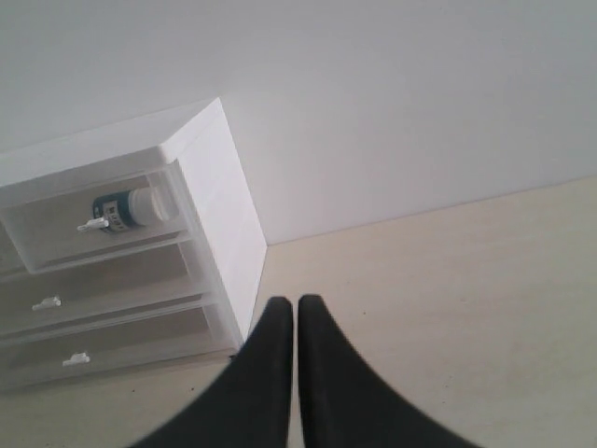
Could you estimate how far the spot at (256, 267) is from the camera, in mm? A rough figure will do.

619 mm

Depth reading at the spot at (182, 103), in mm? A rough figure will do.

616 mm

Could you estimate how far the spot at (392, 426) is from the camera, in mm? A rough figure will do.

64 mm

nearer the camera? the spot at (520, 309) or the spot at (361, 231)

the spot at (520, 309)

